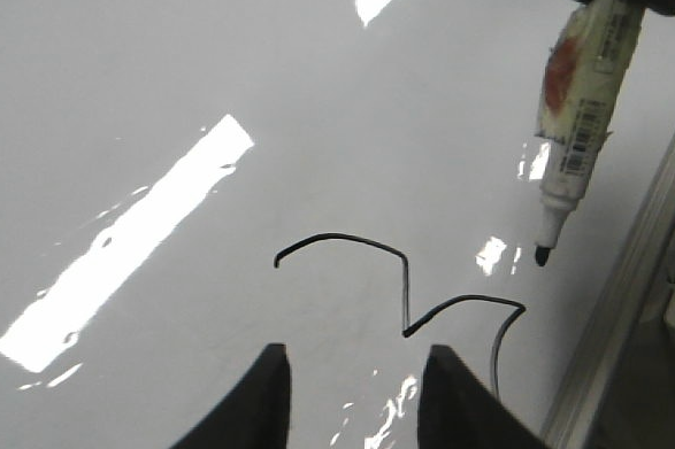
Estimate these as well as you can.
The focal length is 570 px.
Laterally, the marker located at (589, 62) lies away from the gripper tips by 7.4 centimetres right.
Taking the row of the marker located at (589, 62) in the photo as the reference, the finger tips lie below it.
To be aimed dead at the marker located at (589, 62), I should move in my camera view up.
